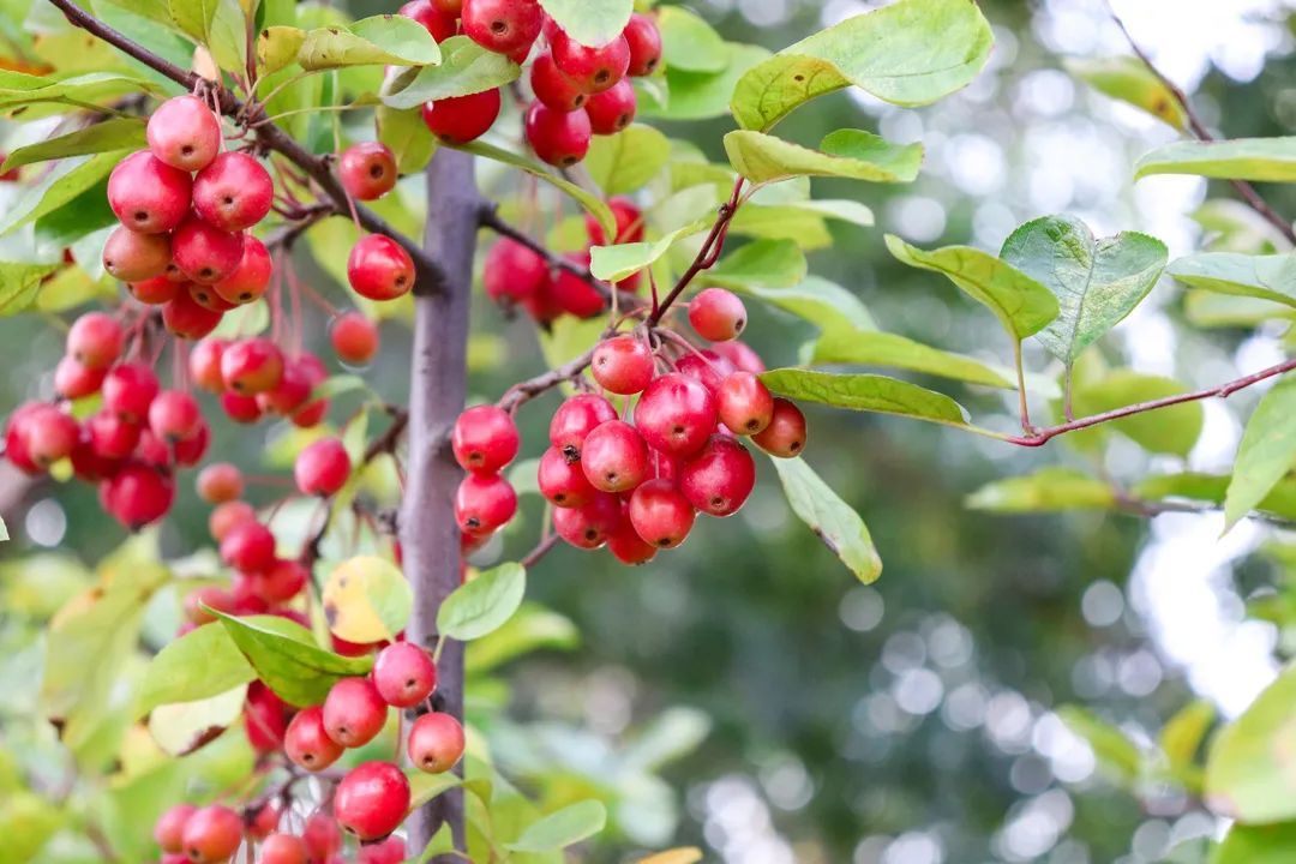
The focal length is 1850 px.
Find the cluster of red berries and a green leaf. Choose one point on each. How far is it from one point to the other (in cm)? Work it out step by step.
Cluster of red berries: pixel (643, 451), depth ≈ 34.1 cm
Green leaf: pixel (864, 395), depth ≈ 33.3 cm
Gap across the image ≈ 4.1 cm
Depth gap = 34.1 - 33.3 = 0.8 cm
Total distance = sqrt(gap across the image^2 + depth gap^2) = sqrt(4.1^2 + 0.8^2) = 4.2 cm
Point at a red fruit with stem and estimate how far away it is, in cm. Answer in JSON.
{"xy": [676, 414], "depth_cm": 33.2}
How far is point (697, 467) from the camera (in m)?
0.34
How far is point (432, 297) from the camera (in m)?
0.41
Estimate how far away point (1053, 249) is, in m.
0.34
